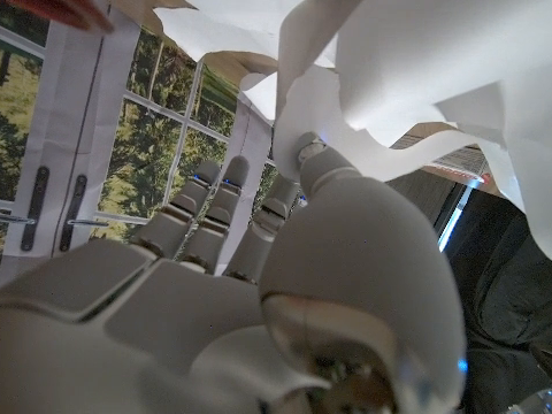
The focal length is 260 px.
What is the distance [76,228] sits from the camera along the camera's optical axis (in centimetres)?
42.2

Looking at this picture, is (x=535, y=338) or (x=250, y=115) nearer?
(x=250, y=115)

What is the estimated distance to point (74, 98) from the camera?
0.377 m

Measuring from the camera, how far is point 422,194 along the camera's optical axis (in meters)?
1.651

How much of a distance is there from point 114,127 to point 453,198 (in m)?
1.752

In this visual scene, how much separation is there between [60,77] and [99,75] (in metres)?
0.049

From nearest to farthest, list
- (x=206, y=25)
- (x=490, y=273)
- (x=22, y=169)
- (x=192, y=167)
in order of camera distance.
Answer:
(x=206, y=25) < (x=22, y=169) < (x=192, y=167) < (x=490, y=273)

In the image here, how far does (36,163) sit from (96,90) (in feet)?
0.430

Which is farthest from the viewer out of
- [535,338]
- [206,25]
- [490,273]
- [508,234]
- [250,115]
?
[508,234]

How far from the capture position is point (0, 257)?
0.365 meters

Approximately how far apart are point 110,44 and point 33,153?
18.6 centimetres

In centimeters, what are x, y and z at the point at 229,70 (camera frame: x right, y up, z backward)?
(-8.5, 22.8, -47.1)

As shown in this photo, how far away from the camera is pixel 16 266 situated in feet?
1.244

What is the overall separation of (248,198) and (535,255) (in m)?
1.171

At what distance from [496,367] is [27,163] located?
1524 millimetres

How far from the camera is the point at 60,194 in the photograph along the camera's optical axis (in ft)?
1.295

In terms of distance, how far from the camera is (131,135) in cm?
44.6

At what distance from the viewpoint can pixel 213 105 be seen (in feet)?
1.804

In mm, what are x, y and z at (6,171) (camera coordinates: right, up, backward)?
(-370, 44, -348)

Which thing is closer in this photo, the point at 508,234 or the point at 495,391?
the point at 495,391

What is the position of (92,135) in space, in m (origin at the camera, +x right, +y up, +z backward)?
(-0.290, 0.105, -0.405)

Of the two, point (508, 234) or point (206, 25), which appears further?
point (508, 234)

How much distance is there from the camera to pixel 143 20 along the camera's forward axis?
38.0 cm
